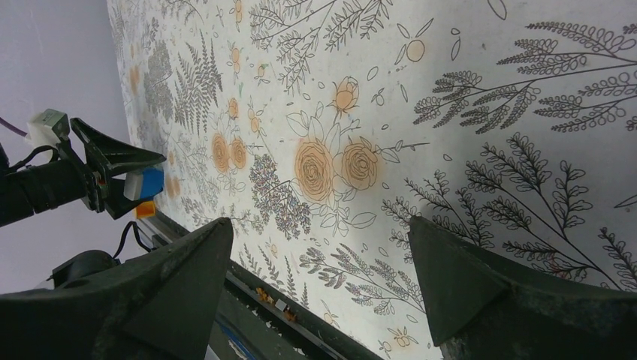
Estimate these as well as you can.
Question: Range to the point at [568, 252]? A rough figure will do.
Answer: Estimated at 110 mm.

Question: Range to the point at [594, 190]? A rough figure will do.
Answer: Estimated at 101 mm.

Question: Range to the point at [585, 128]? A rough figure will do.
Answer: Estimated at 101 mm.

